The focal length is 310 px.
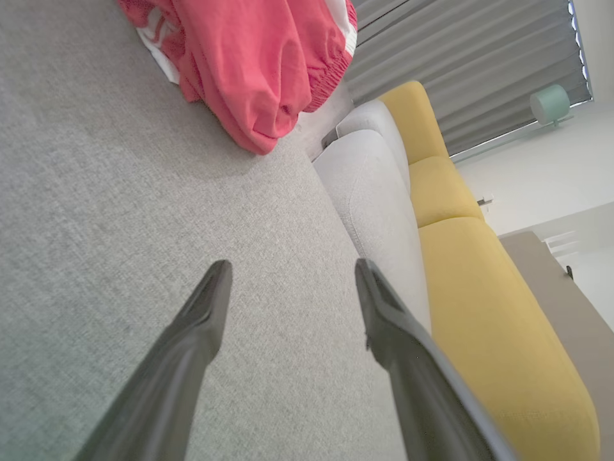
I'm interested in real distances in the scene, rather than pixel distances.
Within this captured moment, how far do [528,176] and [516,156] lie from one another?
1.658ft

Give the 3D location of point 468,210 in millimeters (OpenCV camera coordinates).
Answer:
(857, -106, 1699)

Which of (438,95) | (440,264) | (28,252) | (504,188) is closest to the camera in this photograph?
(28,252)

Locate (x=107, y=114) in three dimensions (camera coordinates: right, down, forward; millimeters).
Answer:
(-98, -57, 149)

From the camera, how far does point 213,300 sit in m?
0.085

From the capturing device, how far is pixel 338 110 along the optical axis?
2549 mm

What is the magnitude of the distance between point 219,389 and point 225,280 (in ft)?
0.285

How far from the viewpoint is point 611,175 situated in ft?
6.139

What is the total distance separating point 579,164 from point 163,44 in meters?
2.765

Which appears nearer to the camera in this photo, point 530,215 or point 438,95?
point 530,215

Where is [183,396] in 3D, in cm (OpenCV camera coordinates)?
(-2.7, 3.6, 6.4)

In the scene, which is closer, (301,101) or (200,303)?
(200,303)

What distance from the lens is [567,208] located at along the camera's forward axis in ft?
5.850

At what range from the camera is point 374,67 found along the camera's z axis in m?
3.306

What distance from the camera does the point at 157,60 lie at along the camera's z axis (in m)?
0.193

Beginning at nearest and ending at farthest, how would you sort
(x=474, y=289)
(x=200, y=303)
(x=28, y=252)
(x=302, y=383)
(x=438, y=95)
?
(x=200, y=303) → (x=28, y=252) → (x=302, y=383) → (x=474, y=289) → (x=438, y=95)

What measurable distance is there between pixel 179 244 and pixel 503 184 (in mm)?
2736

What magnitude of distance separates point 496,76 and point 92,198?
3.872 m

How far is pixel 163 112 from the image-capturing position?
18.3 cm

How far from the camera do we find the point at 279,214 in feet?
0.850

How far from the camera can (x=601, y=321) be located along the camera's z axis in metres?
1.141

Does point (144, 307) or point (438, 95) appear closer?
point (144, 307)

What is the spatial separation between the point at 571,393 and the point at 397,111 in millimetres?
2424
